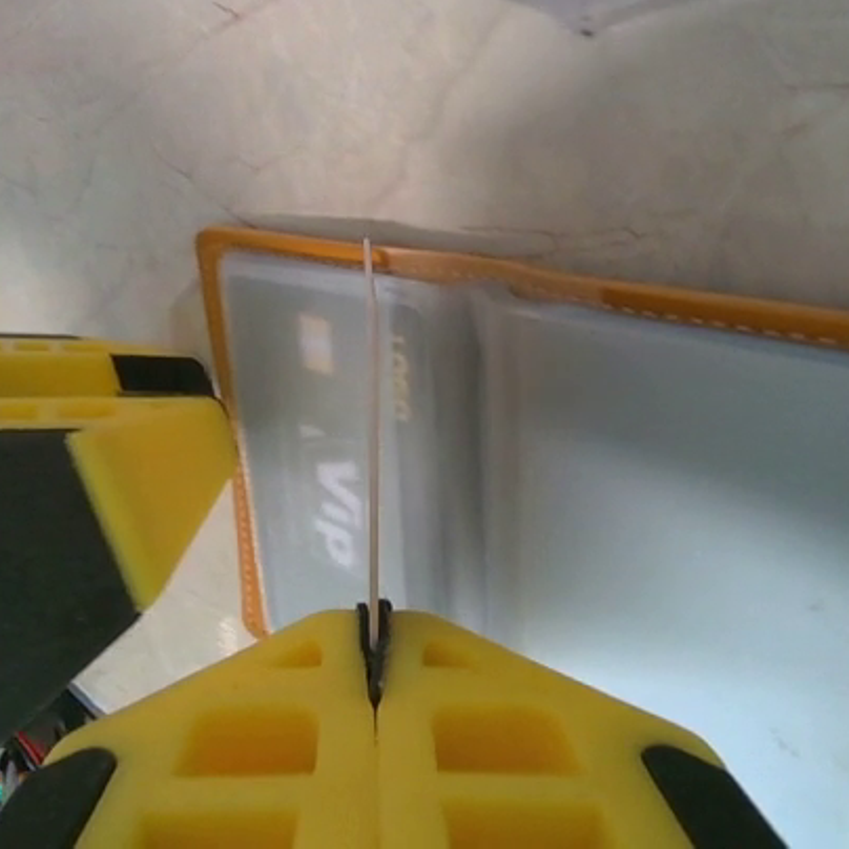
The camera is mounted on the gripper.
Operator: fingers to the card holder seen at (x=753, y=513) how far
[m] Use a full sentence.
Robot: Measured from the fingertips, the card holder seen at (x=753, y=513) is 0.053m away.
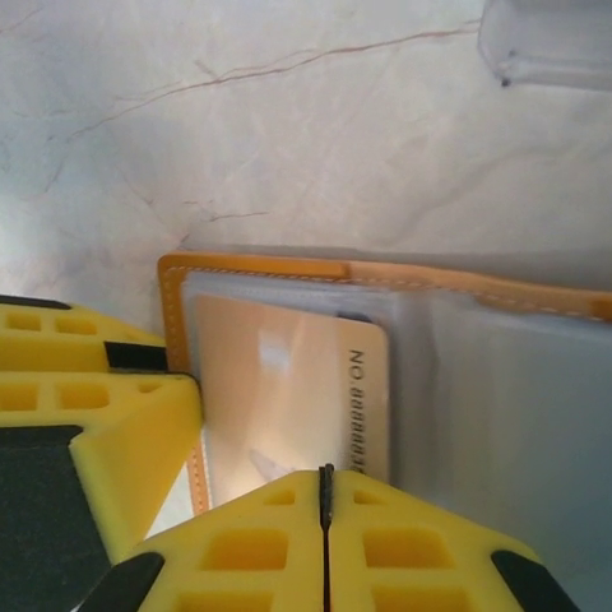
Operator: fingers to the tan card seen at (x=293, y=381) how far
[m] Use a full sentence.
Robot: Measured from the fingertips, the tan card seen at (x=293, y=381) is 0.024m away.
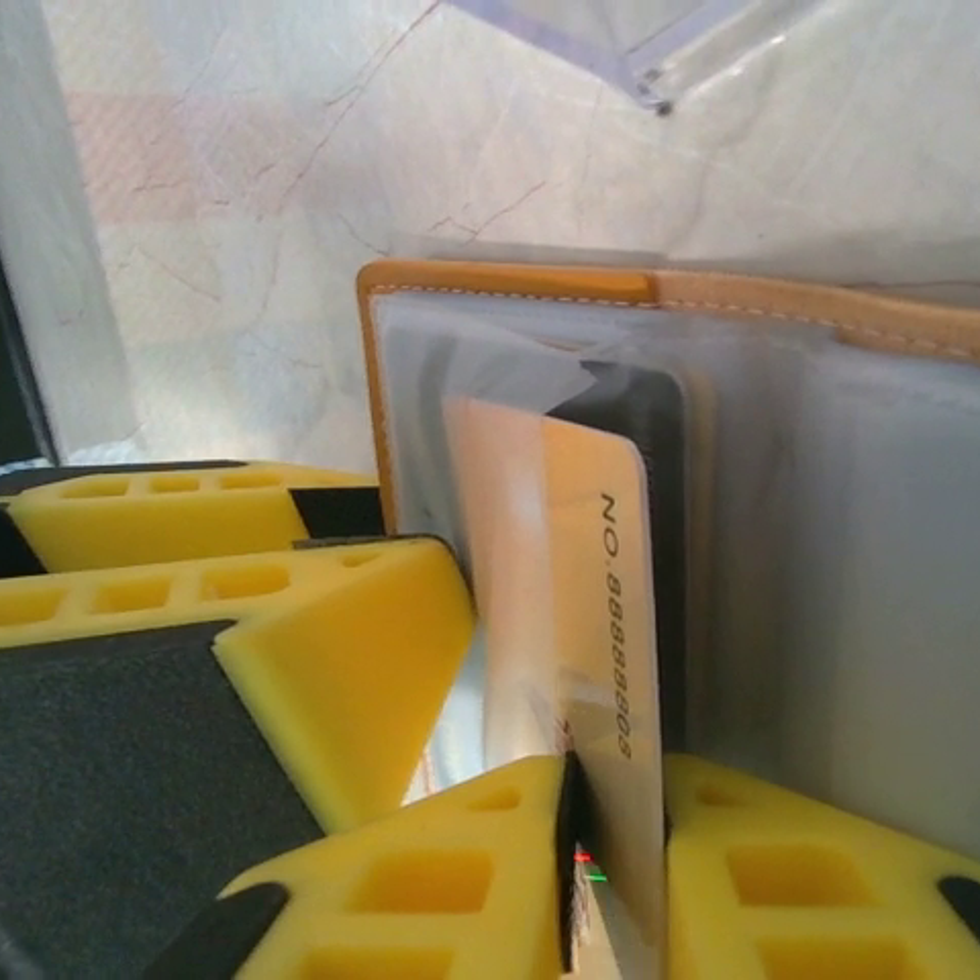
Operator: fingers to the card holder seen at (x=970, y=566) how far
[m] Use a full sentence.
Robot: Measured from the fingertips, the card holder seen at (x=970, y=566) is 0.049m away.
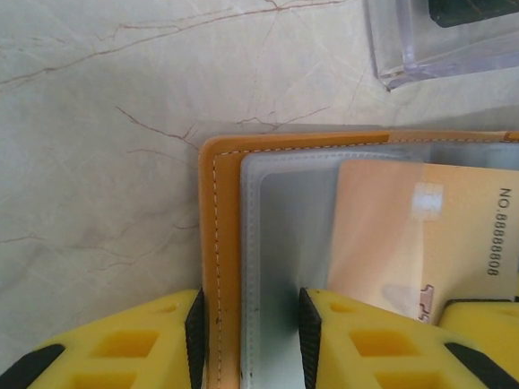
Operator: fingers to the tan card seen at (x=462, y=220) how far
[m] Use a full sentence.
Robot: Measured from the fingertips, the tan card seen at (x=462, y=220) is 0.062m away.
